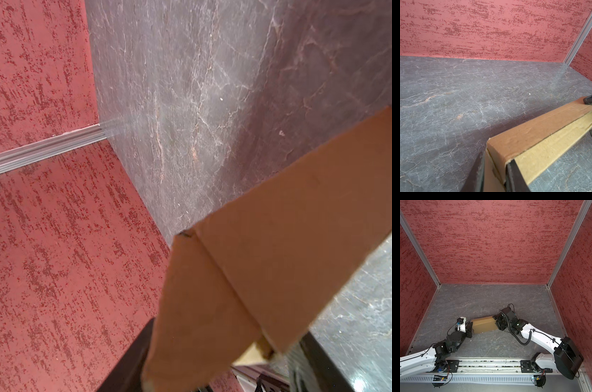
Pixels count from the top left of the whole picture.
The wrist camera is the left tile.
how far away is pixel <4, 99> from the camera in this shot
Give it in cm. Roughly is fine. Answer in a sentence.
The range from the camera to pixel <4, 99> is 57 cm.
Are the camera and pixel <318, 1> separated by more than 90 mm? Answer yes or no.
Yes.
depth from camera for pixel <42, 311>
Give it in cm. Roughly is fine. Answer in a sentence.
From where the picture was taken, pixel <42, 311> is about 62 cm away.
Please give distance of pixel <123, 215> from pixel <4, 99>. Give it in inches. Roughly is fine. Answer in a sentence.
distance from pixel <123, 215> to pixel <4, 99> is roughly 15 in
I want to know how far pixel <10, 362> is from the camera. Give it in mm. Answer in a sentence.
From where the picture was taken, pixel <10, 362> is about 580 mm away.
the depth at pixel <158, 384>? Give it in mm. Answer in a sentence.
The camera sees pixel <158, 384> at a depth of 63 mm.
